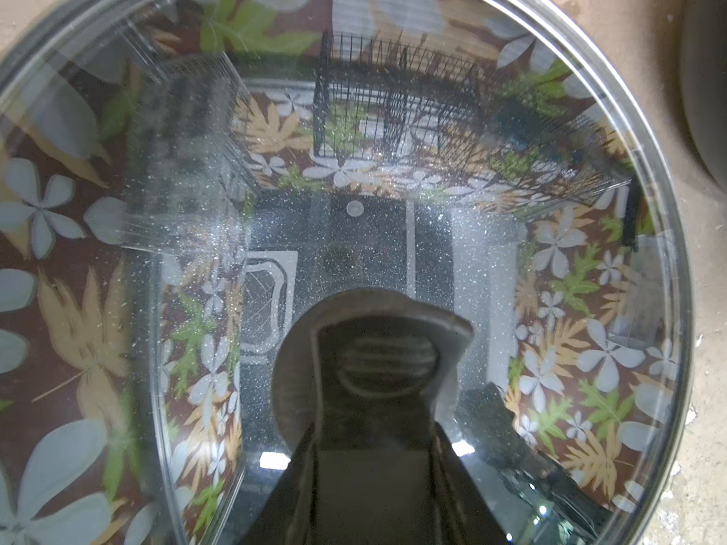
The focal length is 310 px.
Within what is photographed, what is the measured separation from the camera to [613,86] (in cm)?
10.9

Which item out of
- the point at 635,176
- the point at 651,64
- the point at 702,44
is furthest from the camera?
the point at 651,64

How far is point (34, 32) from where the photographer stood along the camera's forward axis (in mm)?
97

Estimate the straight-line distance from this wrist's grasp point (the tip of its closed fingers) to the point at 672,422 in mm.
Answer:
142

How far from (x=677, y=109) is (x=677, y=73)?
0.98 inches

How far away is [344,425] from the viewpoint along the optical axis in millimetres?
75

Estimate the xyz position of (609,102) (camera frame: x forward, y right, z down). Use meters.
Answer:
(0.113, 0.095, -0.062)

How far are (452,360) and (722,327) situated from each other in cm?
31.3

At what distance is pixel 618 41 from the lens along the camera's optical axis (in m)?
0.215

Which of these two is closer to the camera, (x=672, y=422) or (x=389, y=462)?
(x=389, y=462)

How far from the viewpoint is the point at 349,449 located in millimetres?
74

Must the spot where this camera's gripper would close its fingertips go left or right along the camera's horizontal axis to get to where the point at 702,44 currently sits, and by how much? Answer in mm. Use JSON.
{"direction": "right", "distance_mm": 192}

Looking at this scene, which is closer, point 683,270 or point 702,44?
point 683,270

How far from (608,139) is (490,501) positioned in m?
0.192

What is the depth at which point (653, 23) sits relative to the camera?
0.705ft

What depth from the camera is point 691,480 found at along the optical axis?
24.0 centimetres

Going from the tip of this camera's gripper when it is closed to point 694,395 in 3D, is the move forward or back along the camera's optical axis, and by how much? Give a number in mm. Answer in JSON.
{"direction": "forward", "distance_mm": 139}

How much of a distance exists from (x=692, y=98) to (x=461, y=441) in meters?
0.258

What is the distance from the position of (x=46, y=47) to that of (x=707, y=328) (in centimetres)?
41.2

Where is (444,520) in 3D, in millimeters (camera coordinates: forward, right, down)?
(72, 19, 54)

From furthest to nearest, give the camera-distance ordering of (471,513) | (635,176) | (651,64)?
(651,64)
(635,176)
(471,513)

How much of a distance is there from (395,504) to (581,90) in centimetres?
14.9

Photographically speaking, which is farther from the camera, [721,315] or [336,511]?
[721,315]

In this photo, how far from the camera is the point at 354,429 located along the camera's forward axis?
7.5 cm

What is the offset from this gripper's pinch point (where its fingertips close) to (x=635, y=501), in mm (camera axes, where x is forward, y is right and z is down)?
(37, 118, 47)

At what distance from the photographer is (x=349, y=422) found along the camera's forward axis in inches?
2.94

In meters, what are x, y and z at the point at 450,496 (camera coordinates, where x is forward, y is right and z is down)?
(0.069, 0.020, 0.047)
